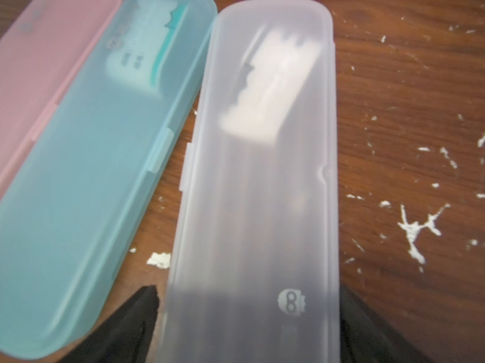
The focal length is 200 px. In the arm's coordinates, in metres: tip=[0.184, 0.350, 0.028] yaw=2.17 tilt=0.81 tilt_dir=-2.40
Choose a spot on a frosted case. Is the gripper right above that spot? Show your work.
Frosted case: pixel (252, 305)
Going straight down, the gripper lands at: (233, 297)
Gap right in the image ≈ 0.008 m
Gap up in the image ≈ -0.002 m
Image right, in the arm's axes = (cos(yaw), sin(yaw)) = (cos(2.17), sin(2.17)) = (-0.564, 0.826)
Image up, in the arm's axes = (-sin(yaw), cos(yaw)) = (-0.826, -0.564)
Move = gap right × image right + gap up × image up = 0.008 × (-0.564, 0.826) + (-0.002) × (-0.826, -0.564) = (-0.003, 0.008) m
New position = tip + move = (0.184, 0.350) + (-0.003, 0.008) = (0.181, 0.358) m
Length of the move = √((-0.003)² + 0.008²) = 0.009 m
Lined up (within 0.02 m)? 0.009 < 0.02, so yes
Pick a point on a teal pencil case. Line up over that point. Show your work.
Teal pencil case: pixel (38, 273)
Going straight down, the gripper lands at: (233, 297)
Gap right in the image ≈ -0.107 m
Gap up in the image ≈ 0.008 m
Image right, in the arm's axes = (cos(yaw), sin(yaw)) = (cos(2.17), sin(2.17)) = (-0.564, 0.826)
Image up, in the arm's axes = (-sin(yaw), cos(yaw)) = (-0.826, -0.564)
Move = gap right × image right + gap up × image up = -0.107 × (-0.564, 0.826) + 0.008 × (-0.826, -0.564) = (0.054, -0.093) m
New position = tip + move = (0.184, 0.350) + (0.054, -0.093) = (0.238, 0.257) m
Length of the move = √(0.054² + (-0.093)²) = 0.108 m
Lined up before the move (within 0.02 m)? 0.108 ≥ 0.02, so no
